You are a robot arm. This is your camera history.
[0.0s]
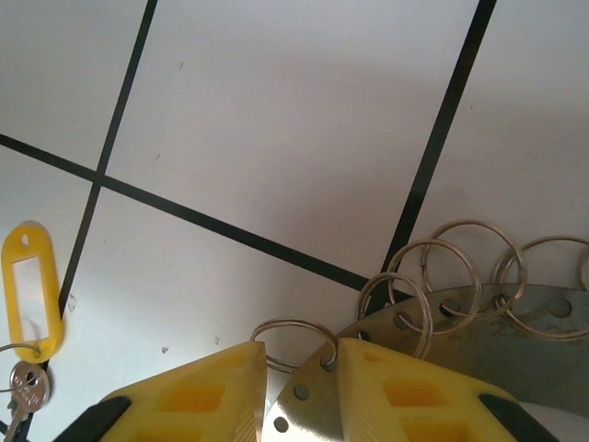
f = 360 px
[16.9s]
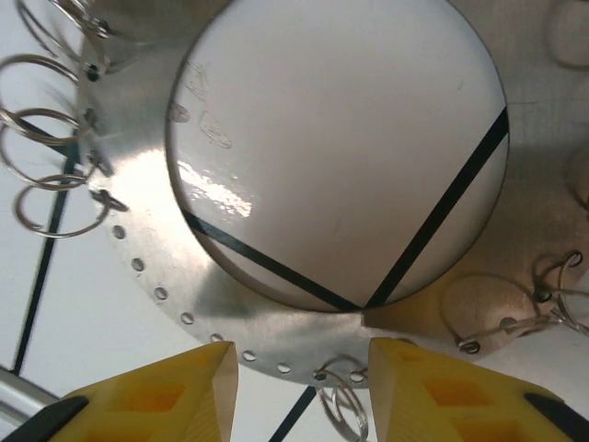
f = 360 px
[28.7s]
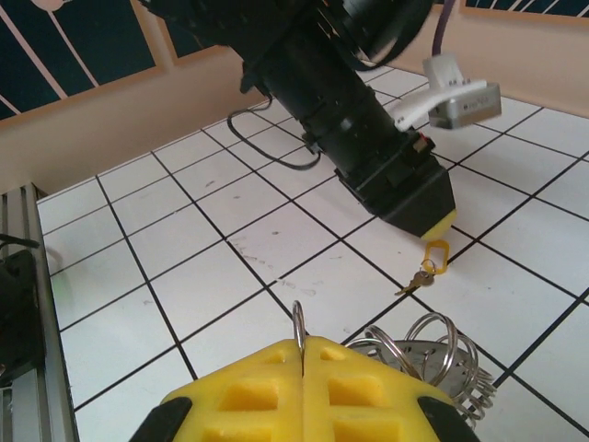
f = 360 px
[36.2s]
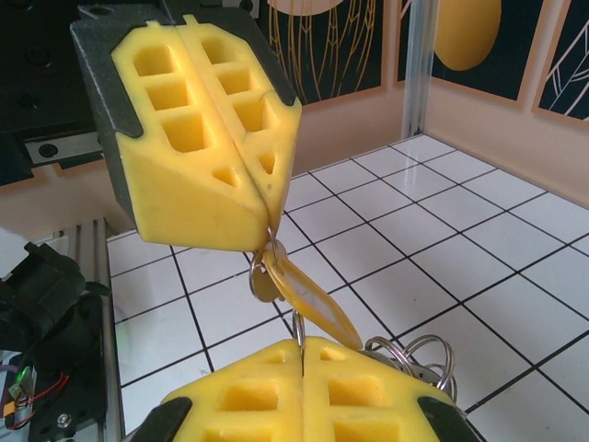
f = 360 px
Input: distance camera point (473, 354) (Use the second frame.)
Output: That's 10.3 centimeters.
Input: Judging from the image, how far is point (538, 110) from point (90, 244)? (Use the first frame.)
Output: I get 13.8 centimeters.
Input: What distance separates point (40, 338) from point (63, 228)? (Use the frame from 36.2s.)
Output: About 37.9 centimeters.
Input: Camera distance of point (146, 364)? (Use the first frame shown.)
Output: Its depth is about 11.7 centimeters.
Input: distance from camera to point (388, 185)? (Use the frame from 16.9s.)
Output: Approximately 9.4 centimeters.
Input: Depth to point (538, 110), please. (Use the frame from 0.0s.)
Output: The depth is 8.6 centimeters.
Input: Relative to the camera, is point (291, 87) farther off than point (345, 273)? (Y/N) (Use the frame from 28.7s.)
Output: N
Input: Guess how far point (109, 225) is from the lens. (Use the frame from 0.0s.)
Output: 12.2 centimeters.
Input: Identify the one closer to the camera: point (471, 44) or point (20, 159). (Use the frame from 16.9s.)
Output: Point (471, 44) is closest.
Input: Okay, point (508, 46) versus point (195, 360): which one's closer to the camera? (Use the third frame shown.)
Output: It's point (195, 360).
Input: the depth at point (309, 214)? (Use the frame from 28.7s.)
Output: Approximately 45.3 centimeters.
